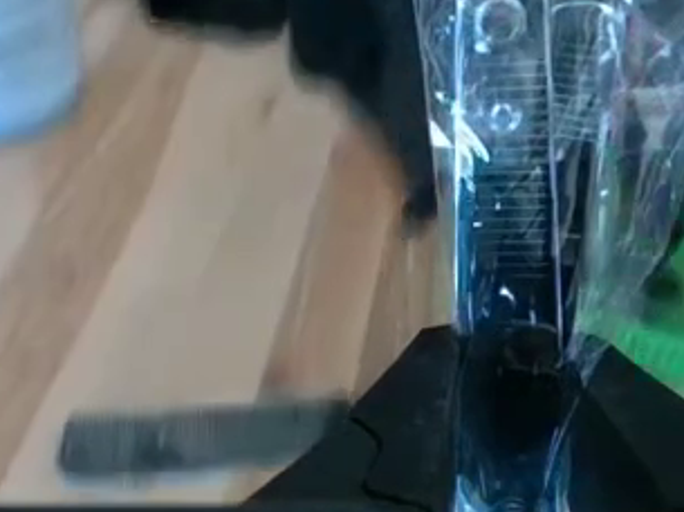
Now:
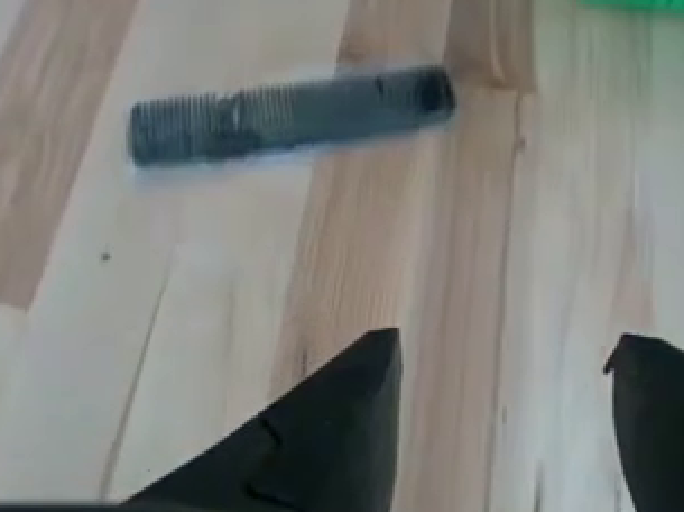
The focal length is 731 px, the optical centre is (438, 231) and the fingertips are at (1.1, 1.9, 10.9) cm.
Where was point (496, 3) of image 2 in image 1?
[403, 331]
